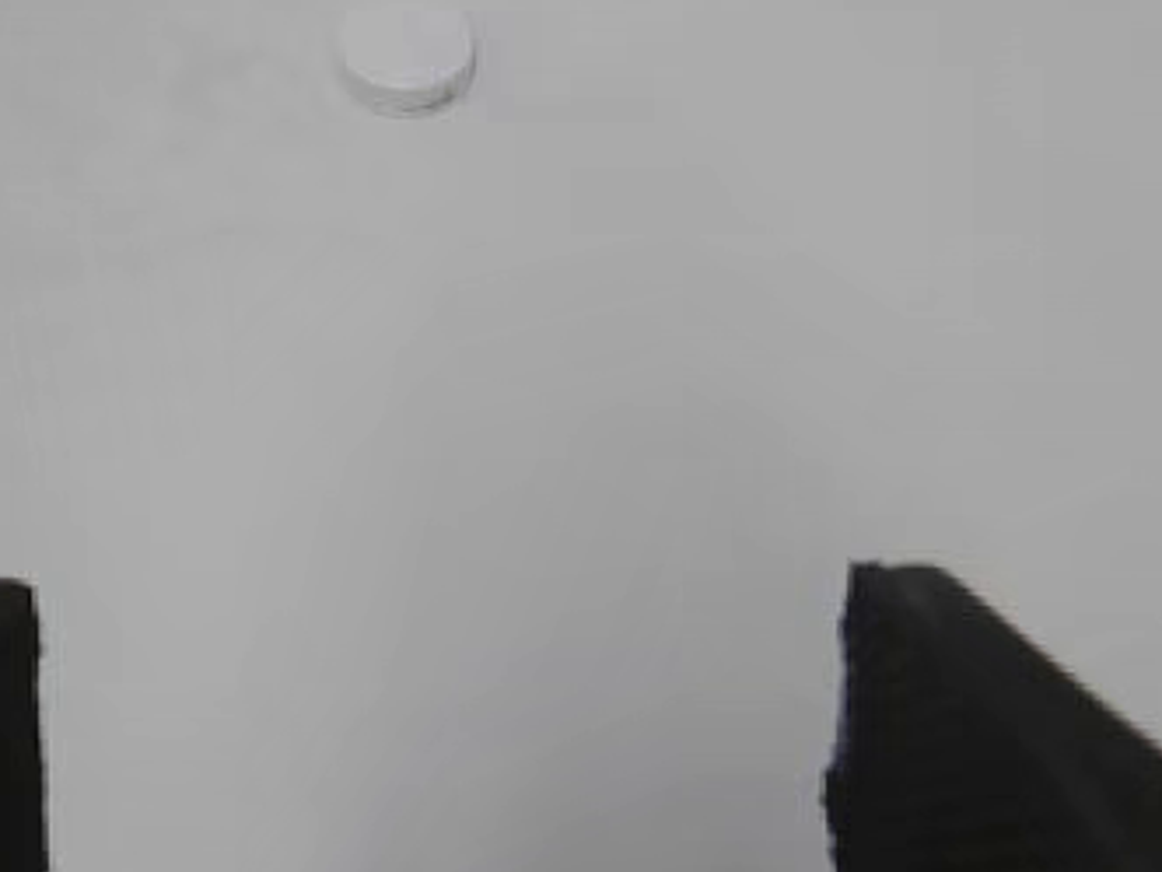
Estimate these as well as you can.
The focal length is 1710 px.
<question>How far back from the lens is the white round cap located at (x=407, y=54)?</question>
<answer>48.5 cm</answer>
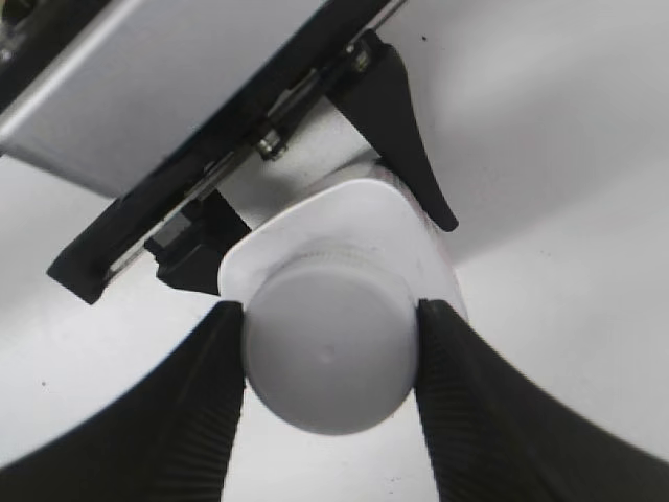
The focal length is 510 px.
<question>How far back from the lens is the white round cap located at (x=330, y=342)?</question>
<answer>10.5 cm</answer>
